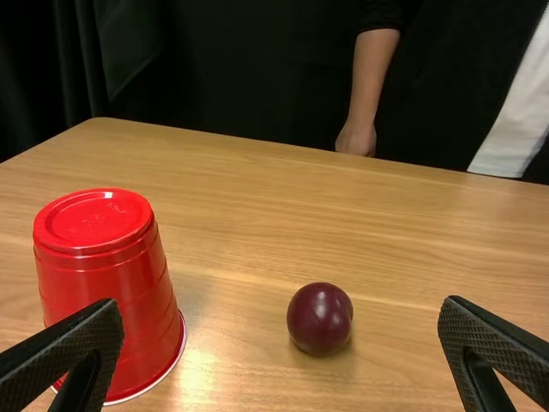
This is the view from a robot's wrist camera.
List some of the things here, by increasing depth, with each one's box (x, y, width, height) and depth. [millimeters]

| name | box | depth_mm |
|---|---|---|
| red plastic cup | [33, 189, 153, 215] | 170 |
| dark purple ball | [287, 282, 66, 74] | 238 |

